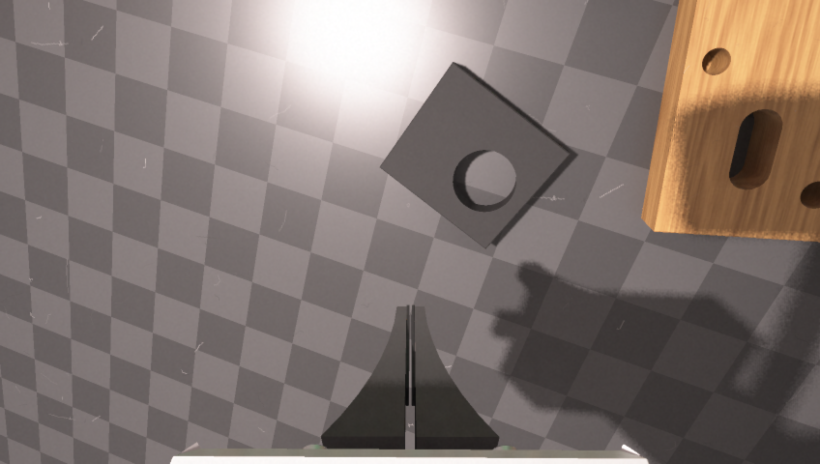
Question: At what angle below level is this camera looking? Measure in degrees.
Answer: 68

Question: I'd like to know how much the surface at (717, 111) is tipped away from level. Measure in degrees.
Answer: 0

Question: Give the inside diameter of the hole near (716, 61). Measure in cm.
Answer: 1

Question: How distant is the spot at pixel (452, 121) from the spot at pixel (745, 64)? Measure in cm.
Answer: 11

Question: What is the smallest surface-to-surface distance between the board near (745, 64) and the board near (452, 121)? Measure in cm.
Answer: 3

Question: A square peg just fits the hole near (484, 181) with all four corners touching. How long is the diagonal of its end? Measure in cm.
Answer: 3

